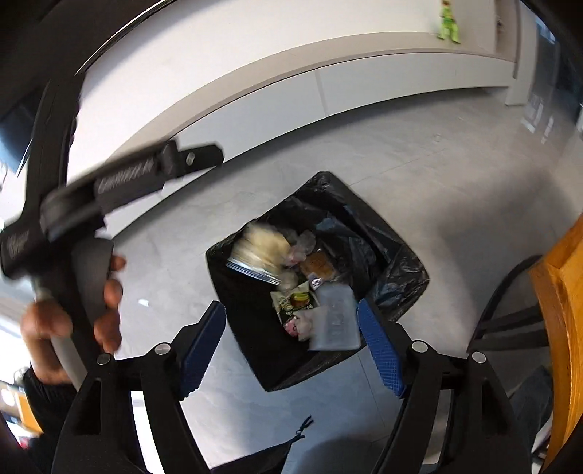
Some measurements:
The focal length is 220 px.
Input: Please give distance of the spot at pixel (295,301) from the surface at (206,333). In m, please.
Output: 0.458 m
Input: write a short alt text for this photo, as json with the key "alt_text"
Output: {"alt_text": "a black gripper held over a bin lined with a black bag with some rubbish inside, on a grey floor"}
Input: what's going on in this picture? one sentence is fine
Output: someone's hand is on a black hand-held gripper that's pointed down at a black-lined bin with some wrappers and other rubbish in it, on a shiny grey floor.
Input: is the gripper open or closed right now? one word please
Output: open
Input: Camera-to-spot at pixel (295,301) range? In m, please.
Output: 0.535 m
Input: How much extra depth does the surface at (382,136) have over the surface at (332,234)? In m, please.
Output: 0.239 m
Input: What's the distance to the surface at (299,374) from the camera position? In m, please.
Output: 0.323 m
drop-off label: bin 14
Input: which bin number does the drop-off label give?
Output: bin 14
